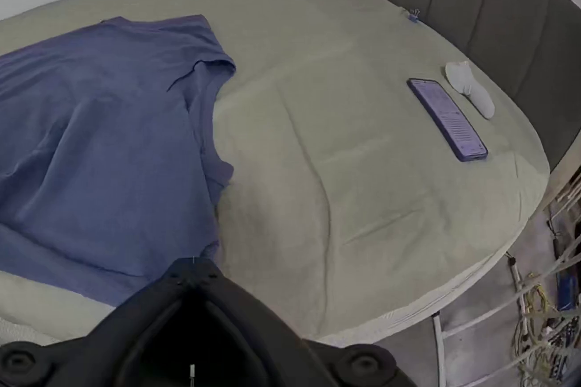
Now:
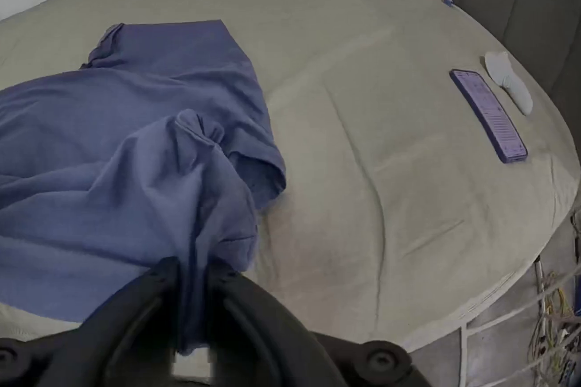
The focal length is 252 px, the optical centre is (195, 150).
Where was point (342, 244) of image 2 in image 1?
[288, 227]
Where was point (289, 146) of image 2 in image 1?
[240, 142]
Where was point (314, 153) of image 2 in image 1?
[263, 147]
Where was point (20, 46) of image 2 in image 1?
[2, 51]
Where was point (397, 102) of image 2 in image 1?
[348, 105]
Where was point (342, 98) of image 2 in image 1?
[294, 101]
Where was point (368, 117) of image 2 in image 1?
[318, 118]
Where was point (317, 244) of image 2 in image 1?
[262, 226]
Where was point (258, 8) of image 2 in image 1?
[225, 23]
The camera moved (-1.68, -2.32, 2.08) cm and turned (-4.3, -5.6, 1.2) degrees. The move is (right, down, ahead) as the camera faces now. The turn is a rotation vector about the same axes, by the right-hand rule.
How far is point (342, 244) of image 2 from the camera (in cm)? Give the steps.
In image 1: (288, 227)
Lens distortion: too large to triangulate
Estimated depth ≈ 15.2 cm
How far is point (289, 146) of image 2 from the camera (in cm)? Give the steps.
In image 1: (240, 142)
Lens distortion: small
Without the rotation = (240, 142) rotated by (4.3, 5.6, -1.2) degrees = (266, 121)
Disparity in y = 121 - 146 = -25 px
Pixels from centre = 121 - 150 = -29 px
Depth = (focal length * move down - pixels from centre * move ahead) / disparity = (252 * (-2.32) - (-29) * 2.08) / (-25) = (-584.64 - (-60.32)) / (-25) = -524.32 / (-25) = 21.0 cm
